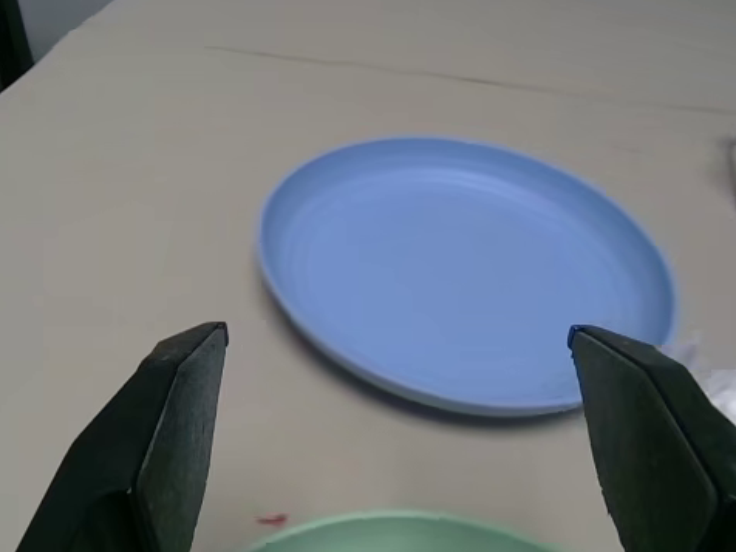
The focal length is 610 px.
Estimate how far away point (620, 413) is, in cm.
9.6
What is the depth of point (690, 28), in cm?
61.0
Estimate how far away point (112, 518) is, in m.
0.074
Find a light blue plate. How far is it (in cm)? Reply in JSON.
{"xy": [464, 271], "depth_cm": 29.3}
